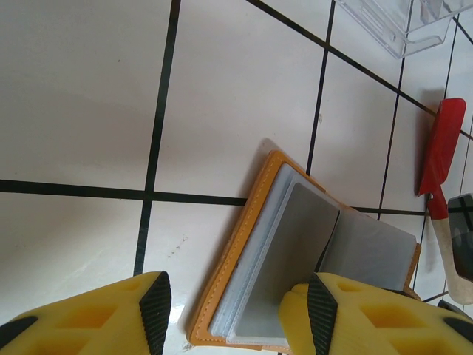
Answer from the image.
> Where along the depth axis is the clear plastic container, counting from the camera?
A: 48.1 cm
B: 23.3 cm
B
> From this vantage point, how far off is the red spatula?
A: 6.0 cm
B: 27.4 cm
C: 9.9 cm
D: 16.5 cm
B
